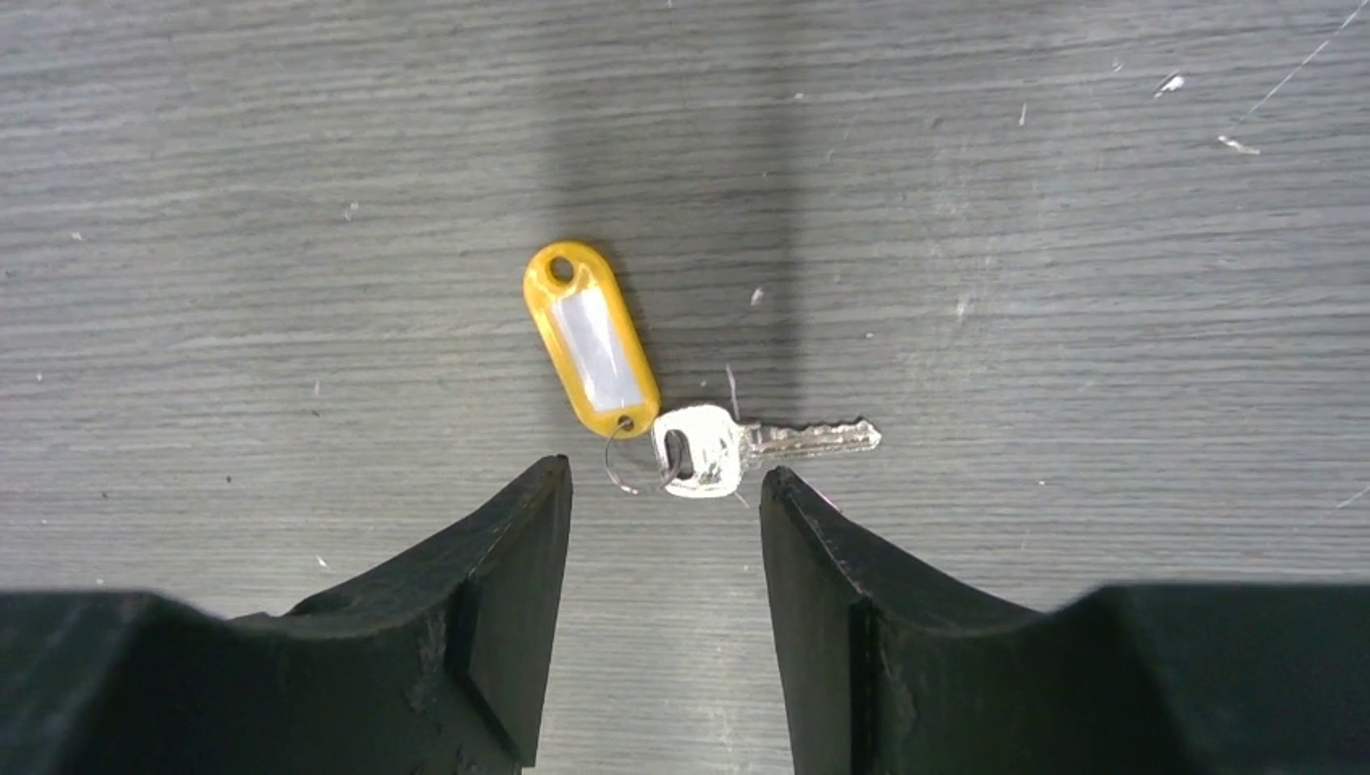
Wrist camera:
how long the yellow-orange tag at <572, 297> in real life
4.9cm
